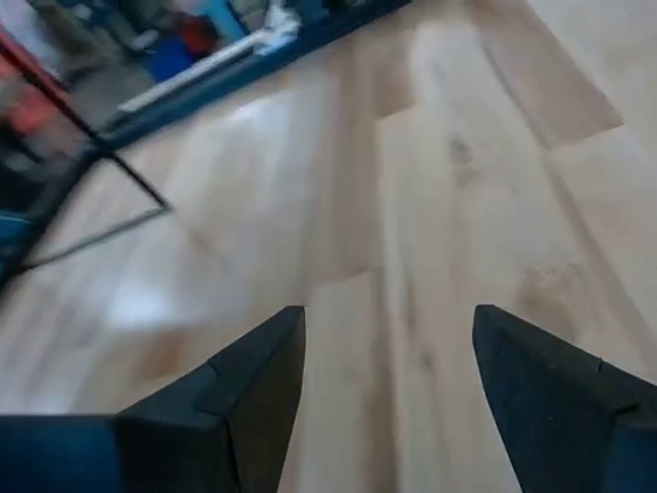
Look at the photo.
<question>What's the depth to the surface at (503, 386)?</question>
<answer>8.7 centimeters from the camera.</answer>
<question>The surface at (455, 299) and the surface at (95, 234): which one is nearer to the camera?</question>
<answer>It's the surface at (455, 299).</answer>
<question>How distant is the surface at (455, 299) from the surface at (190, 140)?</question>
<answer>I get 39.5 centimeters.</answer>
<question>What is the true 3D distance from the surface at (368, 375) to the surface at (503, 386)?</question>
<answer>Looks like 10.9 centimeters.</answer>
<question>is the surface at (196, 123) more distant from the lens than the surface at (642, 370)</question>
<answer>yes</answer>
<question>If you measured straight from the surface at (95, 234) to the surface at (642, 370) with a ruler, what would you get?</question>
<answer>Straight line: 46.5 centimeters.</answer>
